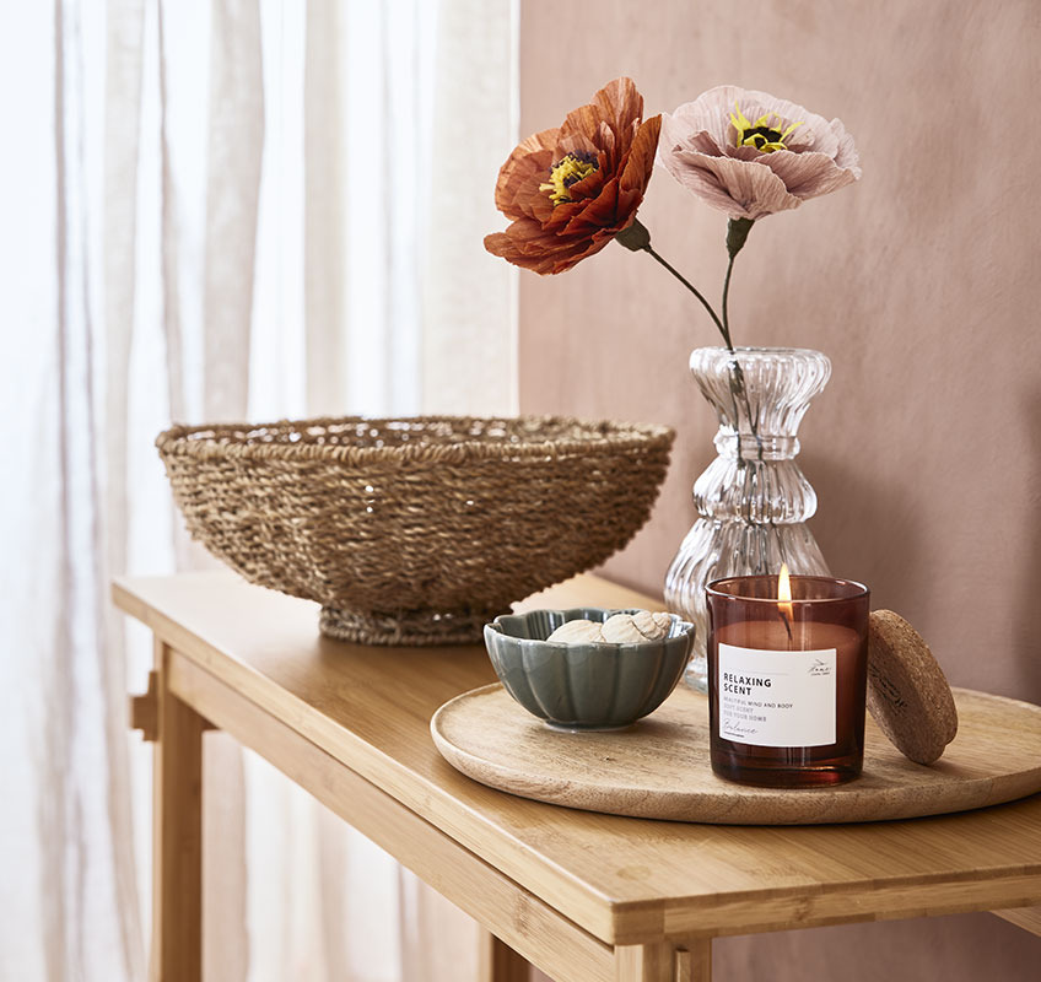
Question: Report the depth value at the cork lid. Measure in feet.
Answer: 3.4 feet.

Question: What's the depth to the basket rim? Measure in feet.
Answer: 4.3 feet.

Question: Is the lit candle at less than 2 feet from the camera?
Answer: Nope.

